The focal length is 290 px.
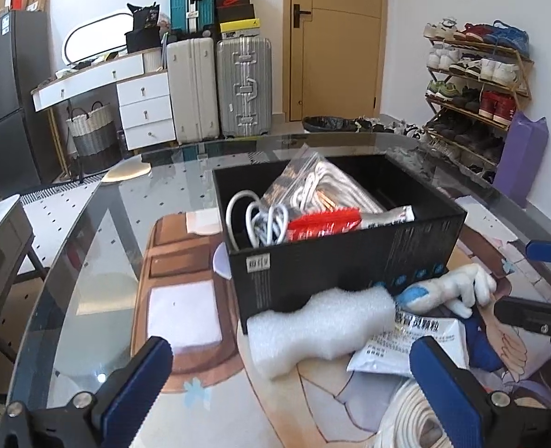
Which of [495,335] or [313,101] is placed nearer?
[495,335]

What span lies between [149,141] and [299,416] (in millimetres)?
1929

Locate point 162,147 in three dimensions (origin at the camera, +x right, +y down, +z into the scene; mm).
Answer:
(-769, -530, 1787)

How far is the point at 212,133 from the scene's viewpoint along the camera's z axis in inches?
71.17

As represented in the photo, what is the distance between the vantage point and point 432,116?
6.059ft

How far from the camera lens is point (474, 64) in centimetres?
107.2

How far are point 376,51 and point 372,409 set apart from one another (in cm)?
274.4

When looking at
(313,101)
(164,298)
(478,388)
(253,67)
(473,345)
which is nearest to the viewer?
(478,388)

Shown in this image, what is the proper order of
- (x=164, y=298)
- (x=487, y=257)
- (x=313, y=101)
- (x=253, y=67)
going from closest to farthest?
(x=164, y=298) < (x=487, y=257) < (x=253, y=67) < (x=313, y=101)

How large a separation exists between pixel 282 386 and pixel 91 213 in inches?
13.85

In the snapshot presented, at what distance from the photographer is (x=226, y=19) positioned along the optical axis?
4.859 ft

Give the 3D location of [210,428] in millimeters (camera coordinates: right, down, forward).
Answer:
(-39, 114, 128)

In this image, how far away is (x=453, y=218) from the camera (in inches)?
7.05

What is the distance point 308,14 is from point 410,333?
2.46 metres

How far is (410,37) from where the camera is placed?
1779 mm

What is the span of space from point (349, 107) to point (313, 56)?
60.1 cm

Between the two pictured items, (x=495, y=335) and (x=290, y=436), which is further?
(x=495, y=335)

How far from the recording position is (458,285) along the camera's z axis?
0.584 feet

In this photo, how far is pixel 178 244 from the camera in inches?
10.78

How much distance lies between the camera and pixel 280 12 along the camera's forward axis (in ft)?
5.91

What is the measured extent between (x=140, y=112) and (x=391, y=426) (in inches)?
76.29

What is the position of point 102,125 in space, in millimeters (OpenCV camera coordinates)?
(-1170, -694, 1588)
